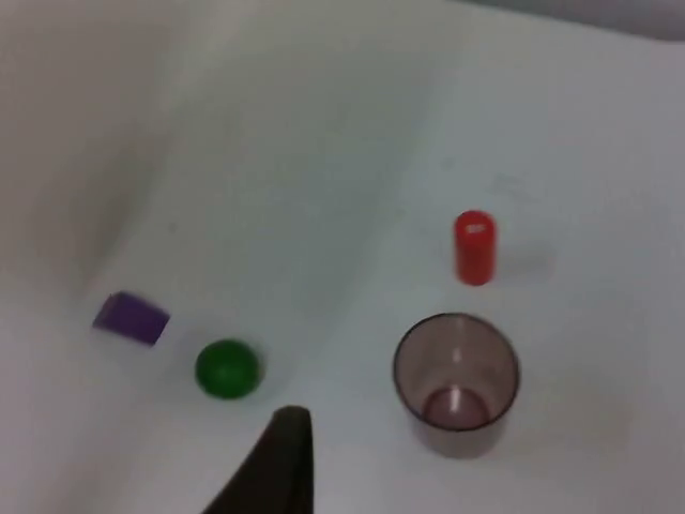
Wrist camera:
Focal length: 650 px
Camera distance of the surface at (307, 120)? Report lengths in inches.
It's roughly 23.7 inches from the lens.

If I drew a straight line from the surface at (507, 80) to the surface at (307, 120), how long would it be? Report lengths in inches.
The distance is about 7.2 inches.

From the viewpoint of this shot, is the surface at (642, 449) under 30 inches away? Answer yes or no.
yes

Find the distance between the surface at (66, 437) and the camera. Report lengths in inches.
About 19.0 inches from the camera.

